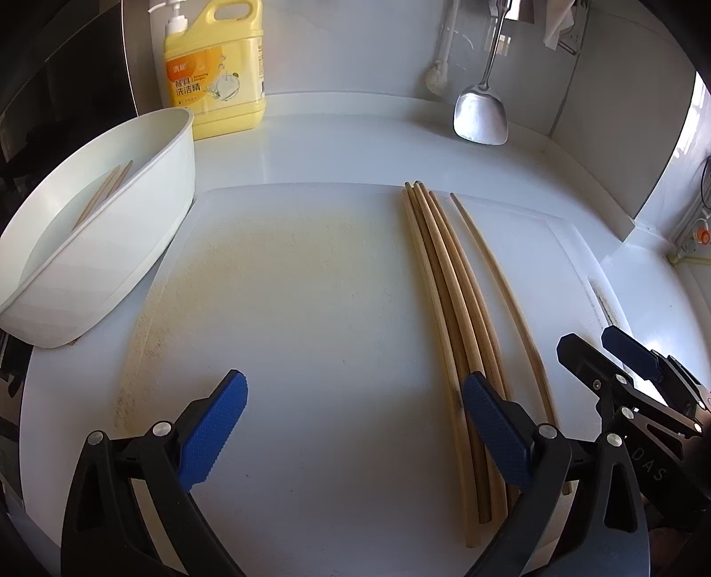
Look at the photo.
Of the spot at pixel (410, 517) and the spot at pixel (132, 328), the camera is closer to the spot at pixel (410, 517).
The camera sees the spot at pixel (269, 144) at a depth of 0.280 m.
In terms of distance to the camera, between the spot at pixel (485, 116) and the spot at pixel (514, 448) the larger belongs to the spot at pixel (485, 116).
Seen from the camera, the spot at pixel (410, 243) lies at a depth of 0.179 m.
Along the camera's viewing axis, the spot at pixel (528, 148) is 0.390 m out.
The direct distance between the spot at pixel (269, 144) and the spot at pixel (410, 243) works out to 0.227 m.
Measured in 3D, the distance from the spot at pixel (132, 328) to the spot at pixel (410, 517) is 0.192 m.
